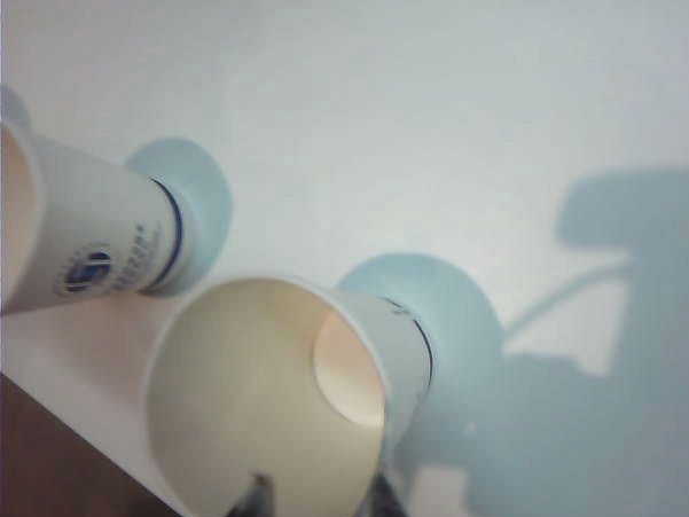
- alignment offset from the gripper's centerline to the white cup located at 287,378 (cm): 3 to the left, 6 down
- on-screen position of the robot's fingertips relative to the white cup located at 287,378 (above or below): below
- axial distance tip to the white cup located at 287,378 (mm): 88
